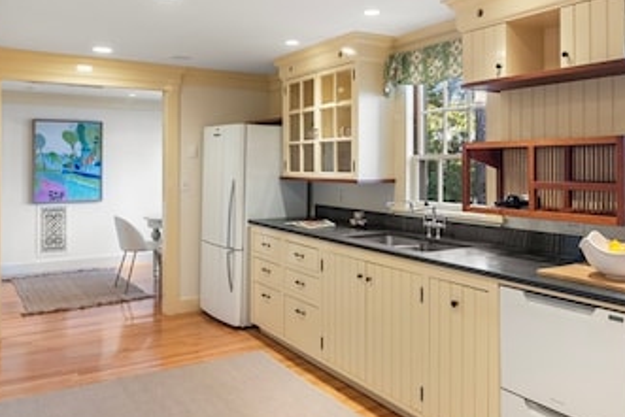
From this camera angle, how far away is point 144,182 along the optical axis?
8391 millimetres

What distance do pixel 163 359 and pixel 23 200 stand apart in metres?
4.31

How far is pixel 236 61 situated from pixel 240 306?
211 cm

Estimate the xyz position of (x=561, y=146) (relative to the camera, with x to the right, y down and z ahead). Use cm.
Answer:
(122, -31, 277)

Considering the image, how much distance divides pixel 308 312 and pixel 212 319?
1.57 metres

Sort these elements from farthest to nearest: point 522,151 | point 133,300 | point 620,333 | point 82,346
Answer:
point 133,300 → point 82,346 → point 522,151 → point 620,333

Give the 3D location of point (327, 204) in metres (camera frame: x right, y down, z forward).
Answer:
(0.15, -0.04, 5.16)

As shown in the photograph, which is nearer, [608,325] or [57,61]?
[608,325]

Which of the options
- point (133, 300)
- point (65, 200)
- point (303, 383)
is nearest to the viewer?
point (303, 383)

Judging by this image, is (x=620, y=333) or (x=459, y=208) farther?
(x=459, y=208)

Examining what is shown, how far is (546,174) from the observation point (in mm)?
3006

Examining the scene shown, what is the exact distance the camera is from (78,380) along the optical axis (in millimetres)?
4028

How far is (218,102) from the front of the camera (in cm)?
571

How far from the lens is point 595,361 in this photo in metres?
2.17

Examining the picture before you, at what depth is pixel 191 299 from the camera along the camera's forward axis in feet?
18.7

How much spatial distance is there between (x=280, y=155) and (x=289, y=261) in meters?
1.16

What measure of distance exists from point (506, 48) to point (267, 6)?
1.39 meters

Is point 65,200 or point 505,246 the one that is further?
point 65,200

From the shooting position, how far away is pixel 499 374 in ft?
8.49

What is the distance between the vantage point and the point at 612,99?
2698 mm

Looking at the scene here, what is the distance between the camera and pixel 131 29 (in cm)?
405

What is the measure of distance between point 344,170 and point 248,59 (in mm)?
1425

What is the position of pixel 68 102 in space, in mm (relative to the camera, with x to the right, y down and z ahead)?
(-3083, -1365, 7781)
